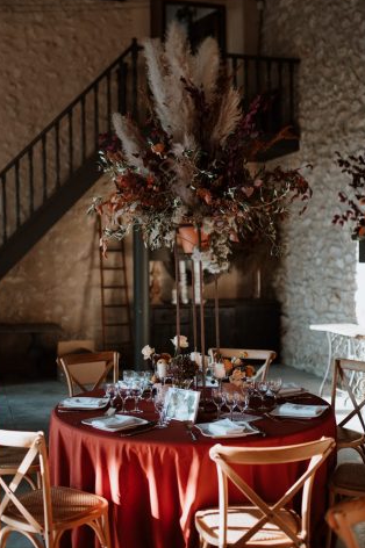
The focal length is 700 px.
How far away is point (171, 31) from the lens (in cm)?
327

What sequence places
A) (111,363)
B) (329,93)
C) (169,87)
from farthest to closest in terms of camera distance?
(329,93) > (111,363) > (169,87)

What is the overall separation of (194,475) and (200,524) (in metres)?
0.20

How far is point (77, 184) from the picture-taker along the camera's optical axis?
26.7ft

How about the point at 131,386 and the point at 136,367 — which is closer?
the point at 131,386

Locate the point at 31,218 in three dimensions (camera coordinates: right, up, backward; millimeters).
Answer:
(-1721, 631, -7989)

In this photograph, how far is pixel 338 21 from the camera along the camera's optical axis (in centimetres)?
798

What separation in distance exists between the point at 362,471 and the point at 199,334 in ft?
18.1

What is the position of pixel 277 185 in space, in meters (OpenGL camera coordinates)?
(0.47, 0.44, -3.49)

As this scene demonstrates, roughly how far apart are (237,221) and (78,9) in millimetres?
7117

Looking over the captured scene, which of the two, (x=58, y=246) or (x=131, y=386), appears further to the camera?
(x=58, y=246)

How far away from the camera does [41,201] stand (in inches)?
368

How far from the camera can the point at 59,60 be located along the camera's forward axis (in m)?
9.48

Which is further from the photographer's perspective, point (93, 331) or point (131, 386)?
point (93, 331)

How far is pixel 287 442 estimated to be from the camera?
3047 millimetres

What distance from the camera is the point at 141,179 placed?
3374 mm

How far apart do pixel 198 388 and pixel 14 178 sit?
6203 mm

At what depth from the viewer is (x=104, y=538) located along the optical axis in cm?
296

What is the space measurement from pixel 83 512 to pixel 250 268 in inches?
288

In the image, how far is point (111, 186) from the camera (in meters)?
9.61

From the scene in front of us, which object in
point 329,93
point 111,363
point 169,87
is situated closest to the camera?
point 169,87

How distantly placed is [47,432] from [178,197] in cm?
322

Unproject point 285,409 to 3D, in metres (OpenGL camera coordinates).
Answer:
(0.51, -0.67, -3.45)
